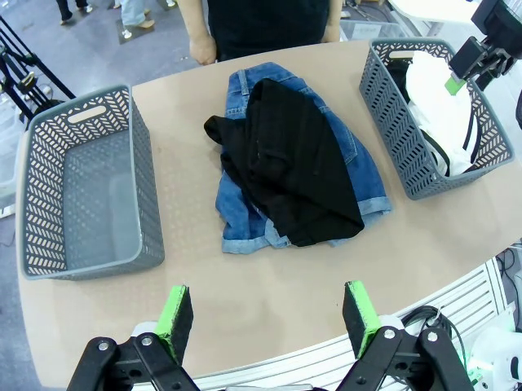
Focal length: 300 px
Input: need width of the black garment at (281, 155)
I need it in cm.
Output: 17.1 centimetres
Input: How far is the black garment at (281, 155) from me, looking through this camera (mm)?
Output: 429 millimetres
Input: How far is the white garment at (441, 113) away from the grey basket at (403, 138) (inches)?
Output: 3.3 inches
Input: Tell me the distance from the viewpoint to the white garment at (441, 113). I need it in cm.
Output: 41.6 centimetres
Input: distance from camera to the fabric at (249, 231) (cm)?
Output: 46.0 centimetres
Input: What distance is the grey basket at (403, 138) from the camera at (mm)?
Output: 468 millimetres
